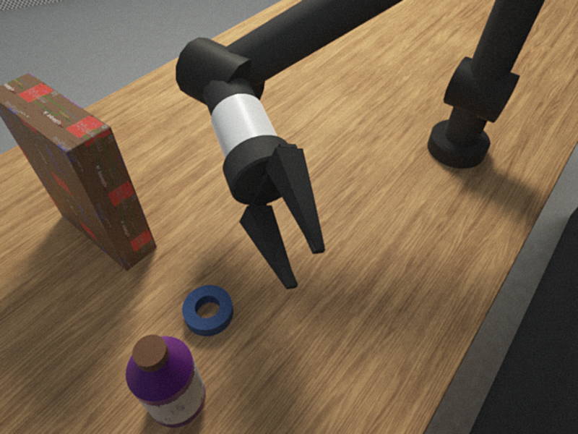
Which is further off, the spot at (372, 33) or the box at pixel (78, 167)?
The spot at (372, 33) lies farther out.
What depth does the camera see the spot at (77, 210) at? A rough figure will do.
About 56 centimeters.
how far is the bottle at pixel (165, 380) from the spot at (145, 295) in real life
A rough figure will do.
Roughly 20 centimeters in a straight line.
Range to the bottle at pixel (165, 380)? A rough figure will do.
It's 40 centimeters away.
